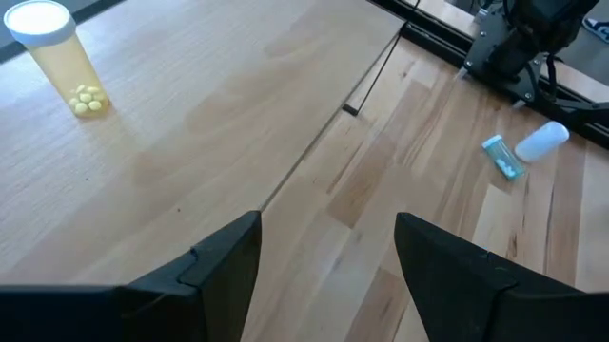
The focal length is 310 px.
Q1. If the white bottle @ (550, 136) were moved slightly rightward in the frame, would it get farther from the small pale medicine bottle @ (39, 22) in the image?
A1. yes

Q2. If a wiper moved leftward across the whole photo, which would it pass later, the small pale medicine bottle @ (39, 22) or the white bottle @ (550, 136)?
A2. the small pale medicine bottle

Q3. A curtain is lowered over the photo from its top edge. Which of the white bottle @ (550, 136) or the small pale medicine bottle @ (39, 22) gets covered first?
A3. the small pale medicine bottle

